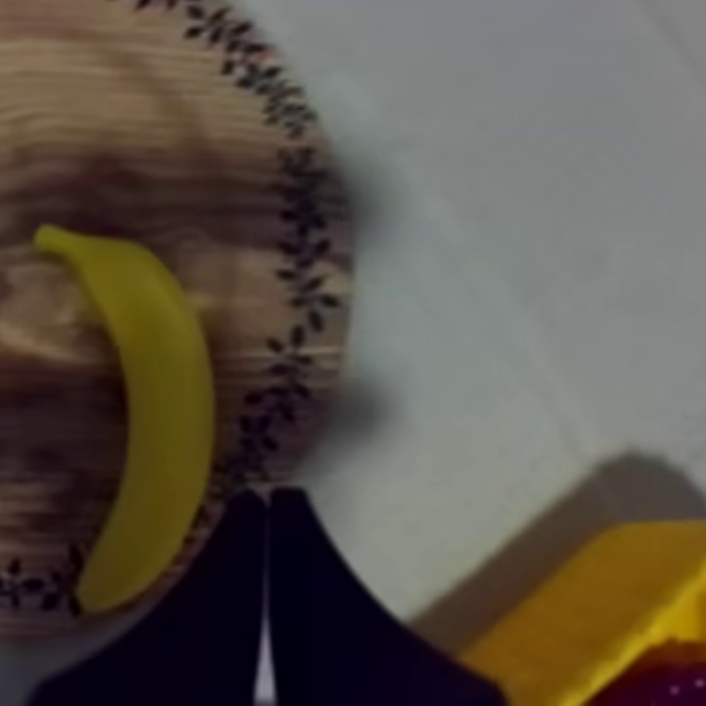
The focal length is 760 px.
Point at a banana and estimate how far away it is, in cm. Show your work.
Position in the image: (132, 286)
Edges: (115, 239), (155, 579)
Apparent size = √((155 - 115)² + (579 - 239)²) = 342 px
Actual size ≈ 12.4 cm
Depth = focal length × actual size / apparent size = 760 × 12.4 / 342 = 27.6 cm
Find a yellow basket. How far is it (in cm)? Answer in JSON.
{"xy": [611, 613], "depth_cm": 24.7}
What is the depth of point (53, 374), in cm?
28.6
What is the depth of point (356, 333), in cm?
31.5
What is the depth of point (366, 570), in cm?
31.1
